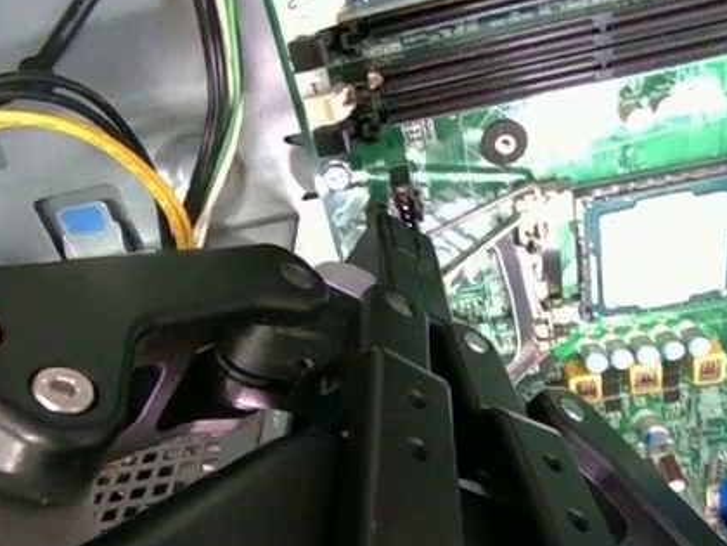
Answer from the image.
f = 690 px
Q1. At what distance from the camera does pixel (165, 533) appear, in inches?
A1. About 2.5 inches

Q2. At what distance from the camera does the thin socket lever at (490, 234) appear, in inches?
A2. About 7.4 inches

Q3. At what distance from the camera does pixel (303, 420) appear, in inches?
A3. About 4.1 inches

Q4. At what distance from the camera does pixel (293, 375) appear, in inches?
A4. About 4.4 inches

